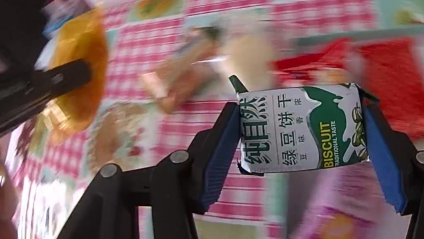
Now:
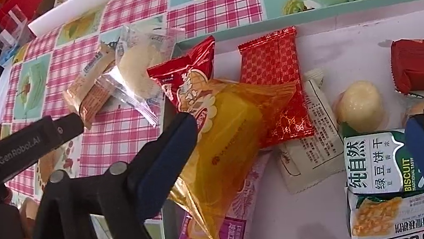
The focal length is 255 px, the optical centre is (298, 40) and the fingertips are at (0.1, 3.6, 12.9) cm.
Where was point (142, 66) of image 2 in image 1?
[258, 58]
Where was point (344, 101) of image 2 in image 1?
out of view
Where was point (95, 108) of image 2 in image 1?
[183, 95]
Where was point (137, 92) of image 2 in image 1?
[249, 85]
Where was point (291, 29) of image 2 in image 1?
[408, 39]
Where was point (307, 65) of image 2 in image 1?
[422, 75]
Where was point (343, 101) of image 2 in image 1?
out of view
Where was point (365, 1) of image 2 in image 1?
out of view
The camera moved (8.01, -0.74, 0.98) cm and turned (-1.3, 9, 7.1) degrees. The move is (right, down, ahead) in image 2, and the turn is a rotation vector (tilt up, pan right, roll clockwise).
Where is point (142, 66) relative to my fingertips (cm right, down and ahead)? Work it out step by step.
Same point in image 1: (258, 58)
Lens distortion: too large to triangulate
Depth ~ 21.5 cm
Right of the camera ~ -15.3 cm
Down from the camera ~ 2.6 cm
Offset = (right, down, depth) - fingertips = (-15.3, 2.6, 21.5) - (0.1, 3.6, 12.9) = (-15.4, -1.0, 8.6) cm
Between the fingers? no
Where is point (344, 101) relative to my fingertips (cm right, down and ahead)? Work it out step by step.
Same point in image 1: out of view, so can't triangulate
Depth ~ 17.7 cm
Right of the camera ~ 3.2 cm
Down from the camera ~ 4.4 cm
Offset = (right, down, depth) - fingertips = (3.2, 4.4, 17.7) - (0.1, 3.6, 12.9) = (3.1, 0.8, 4.8) cm
Between the fingers? no
